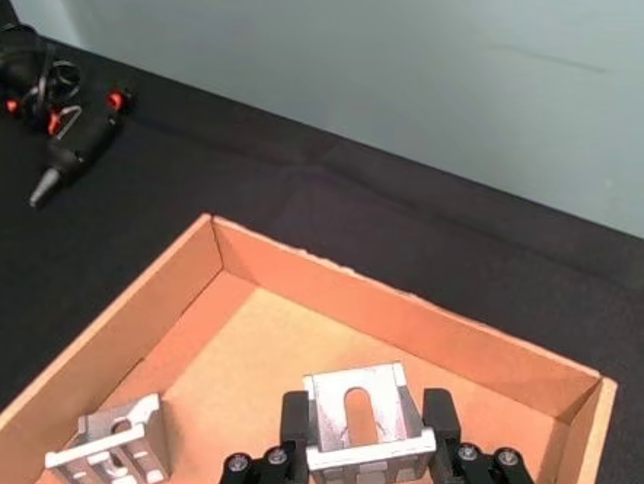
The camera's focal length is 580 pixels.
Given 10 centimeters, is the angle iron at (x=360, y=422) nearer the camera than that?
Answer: Nope
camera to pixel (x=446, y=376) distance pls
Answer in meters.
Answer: About 0.271 meters.
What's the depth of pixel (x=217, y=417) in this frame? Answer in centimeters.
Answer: 26.0 centimeters.
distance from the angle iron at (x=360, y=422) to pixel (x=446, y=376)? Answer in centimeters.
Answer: roughly 4.8 centimeters
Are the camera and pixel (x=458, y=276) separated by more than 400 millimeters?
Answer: Nope
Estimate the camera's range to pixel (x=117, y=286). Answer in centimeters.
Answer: Roughly 31.5 centimeters.
